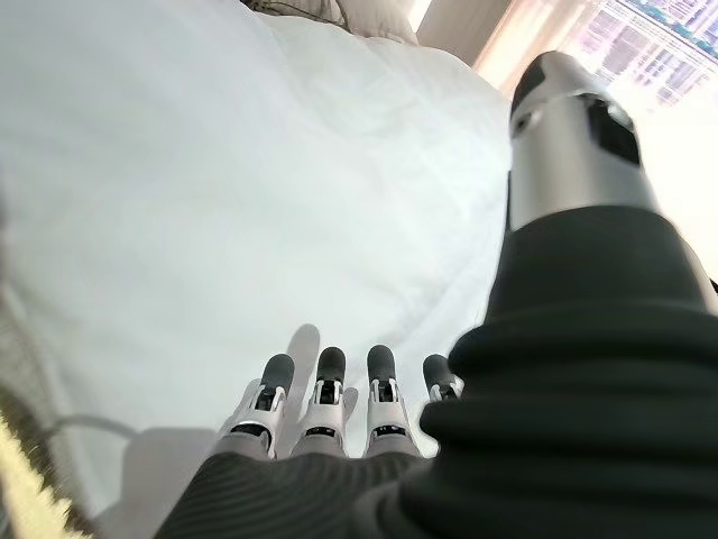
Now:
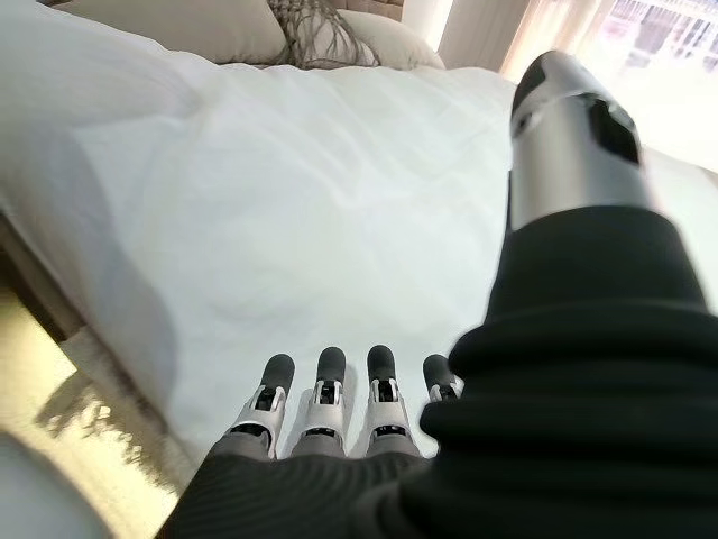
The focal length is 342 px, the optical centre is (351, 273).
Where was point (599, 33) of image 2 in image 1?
[575, 43]
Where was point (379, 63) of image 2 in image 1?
[346, 22]
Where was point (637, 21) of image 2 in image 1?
[610, 39]
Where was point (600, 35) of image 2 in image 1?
[576, 45]
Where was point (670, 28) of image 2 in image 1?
[637, 52]
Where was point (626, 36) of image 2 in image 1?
[598, 52]
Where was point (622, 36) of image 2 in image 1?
[594, 51]
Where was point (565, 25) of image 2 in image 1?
[546, 27]
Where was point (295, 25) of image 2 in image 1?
out of view
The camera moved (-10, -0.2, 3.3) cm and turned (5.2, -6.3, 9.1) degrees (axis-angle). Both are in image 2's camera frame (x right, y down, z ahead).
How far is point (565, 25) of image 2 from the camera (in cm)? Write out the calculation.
Same point in image 1: (546, 27)
Lens distortion: small
Corrected for the turn = (546, 27) rotated by (-5.2, 6.3, -9.1) degrees = (544, 28)
Disparity in x = 544 - 565 = -21 px
Pixels from centre = 544 - 351 = 193 px
Depth = (focal length · move right - pixels from centre · move ahead) / disparity = (342 · (-10) - 193 · 3.3) / (-21) = (-3420 - 636.9) / (-21) = -4056.9 / (-21) = 193.2 cm
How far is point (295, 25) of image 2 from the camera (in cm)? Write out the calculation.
Same point in image 1: out of view, so can't triangulate
Estimated depth ≈ 93.1 cm
